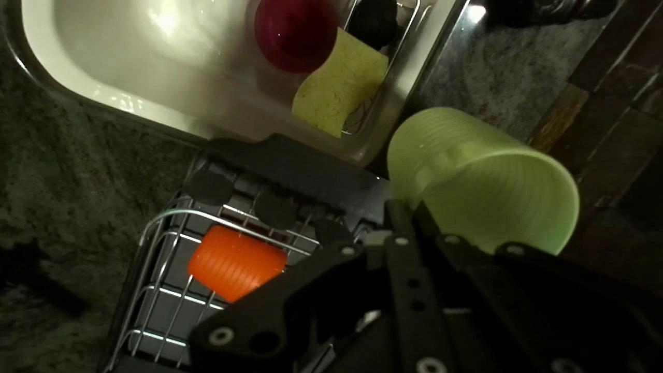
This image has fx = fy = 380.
If you nudge a selection box from the translucent yellow plastic cup at (x=495, y=189) to the orange cup at (x=235, y=262) on this image using arrow keys, do you press right or left?
A. left
B. right
Answer:
A.
If the yellow sponge tows the translucent yellow plastic cup at (x=495, y=189) behind it, which way is the pair heading in the image, left or right?
A. right
B. left
Answer:
B.
Which of the orange cup at (x=235, y=262) or the yellow sponge could be slid right, as the camera sees it, without getting any closer to the other?
A. the yellow sponge
B. the orange cup
Answer:
A.
